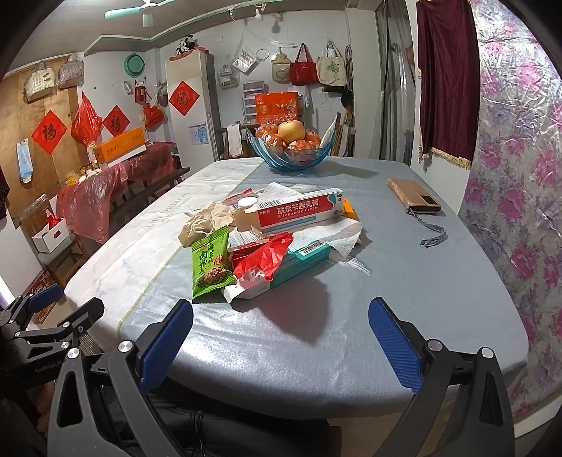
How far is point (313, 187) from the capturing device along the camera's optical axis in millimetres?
485

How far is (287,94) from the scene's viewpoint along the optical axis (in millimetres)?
1803

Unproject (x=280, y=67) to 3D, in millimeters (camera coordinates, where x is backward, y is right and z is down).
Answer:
(-1843, -32, -1911)

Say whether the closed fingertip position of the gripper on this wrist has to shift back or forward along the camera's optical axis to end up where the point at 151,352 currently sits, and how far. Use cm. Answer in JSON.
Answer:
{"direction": "back", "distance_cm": 6.8}

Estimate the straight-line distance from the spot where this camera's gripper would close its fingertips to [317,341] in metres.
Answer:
0.087

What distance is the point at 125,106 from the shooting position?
5.862ft

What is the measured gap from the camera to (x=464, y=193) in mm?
633

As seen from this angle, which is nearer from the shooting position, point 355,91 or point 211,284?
point 211,284

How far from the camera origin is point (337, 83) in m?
1.819

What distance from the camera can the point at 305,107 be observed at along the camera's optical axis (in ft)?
6.812

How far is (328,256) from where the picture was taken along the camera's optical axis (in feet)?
0.927

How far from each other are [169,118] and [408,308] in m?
3.175

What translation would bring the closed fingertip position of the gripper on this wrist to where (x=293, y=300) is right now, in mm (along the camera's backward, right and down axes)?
(-100, 10, 29)

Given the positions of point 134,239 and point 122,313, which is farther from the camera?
point 134,239

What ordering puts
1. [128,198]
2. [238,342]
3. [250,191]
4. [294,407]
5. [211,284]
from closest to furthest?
[294,407], [238,342], [211,284], [250,191], [128,198]

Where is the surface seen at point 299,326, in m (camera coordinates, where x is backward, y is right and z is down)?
(-0.200, 0.016, 0.085)

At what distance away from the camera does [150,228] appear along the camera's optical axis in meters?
0.388

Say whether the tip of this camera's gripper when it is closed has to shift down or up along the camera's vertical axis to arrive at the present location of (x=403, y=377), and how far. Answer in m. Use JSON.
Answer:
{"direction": "down", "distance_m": 0.018}

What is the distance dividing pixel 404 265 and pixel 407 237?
0.073m

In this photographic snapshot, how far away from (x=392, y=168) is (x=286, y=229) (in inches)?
19.66

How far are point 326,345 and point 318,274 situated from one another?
0.316ft

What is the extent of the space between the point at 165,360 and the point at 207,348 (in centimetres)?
12.8

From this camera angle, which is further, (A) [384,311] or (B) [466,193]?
(B) [466,193]

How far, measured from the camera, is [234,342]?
0.616 feet

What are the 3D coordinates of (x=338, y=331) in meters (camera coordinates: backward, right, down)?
(-0.192, 0.053, 0.089)

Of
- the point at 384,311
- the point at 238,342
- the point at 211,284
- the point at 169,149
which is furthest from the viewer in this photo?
the point at 169,149

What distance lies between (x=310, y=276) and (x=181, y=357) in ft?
0.567
